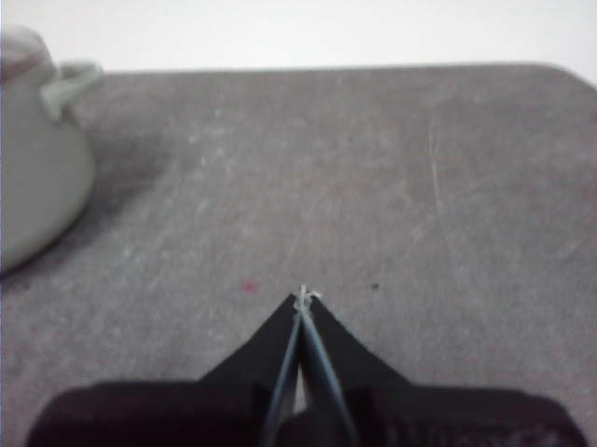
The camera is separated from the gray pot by 30.0 centimetres.
